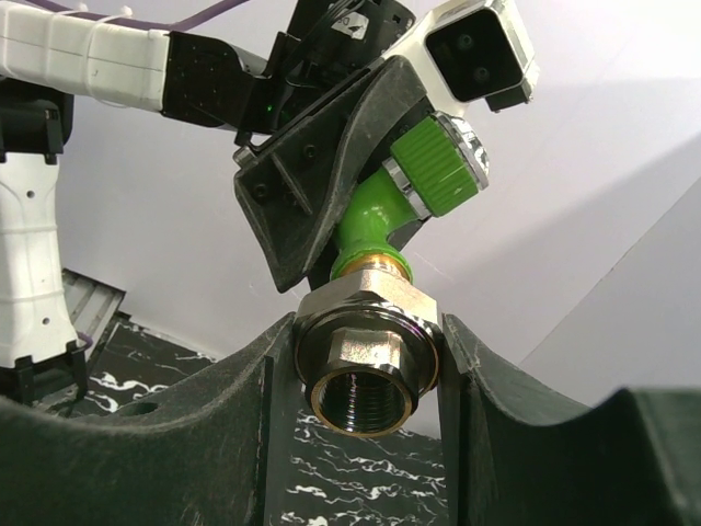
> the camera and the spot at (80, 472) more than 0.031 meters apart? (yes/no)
yes
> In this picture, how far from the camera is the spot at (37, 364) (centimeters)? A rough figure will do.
47
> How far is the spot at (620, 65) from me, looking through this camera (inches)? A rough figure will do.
27
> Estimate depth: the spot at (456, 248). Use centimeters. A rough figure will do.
83
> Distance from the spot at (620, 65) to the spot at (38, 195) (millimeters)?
774
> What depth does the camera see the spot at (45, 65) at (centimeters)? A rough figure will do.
38
